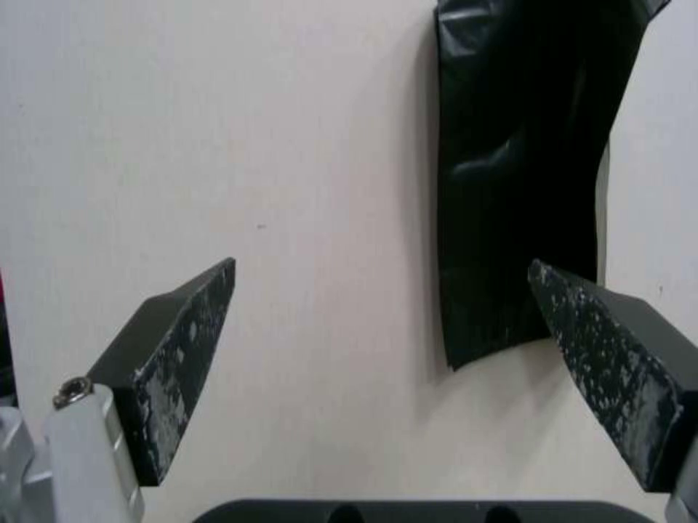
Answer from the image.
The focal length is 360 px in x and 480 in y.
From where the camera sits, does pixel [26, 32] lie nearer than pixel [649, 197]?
Yes.
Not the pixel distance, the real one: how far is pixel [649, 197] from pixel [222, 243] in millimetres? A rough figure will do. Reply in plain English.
Around 499 mm, point to point.
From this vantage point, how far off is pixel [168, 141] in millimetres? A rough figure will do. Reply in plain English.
Around 366 mm.
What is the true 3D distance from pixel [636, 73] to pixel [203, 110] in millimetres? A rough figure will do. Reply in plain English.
Estimated: 476 mm.
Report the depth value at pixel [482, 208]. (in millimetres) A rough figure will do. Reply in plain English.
Somewhere near 371 mm.
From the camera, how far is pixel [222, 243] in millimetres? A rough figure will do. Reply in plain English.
Around 386 mm.
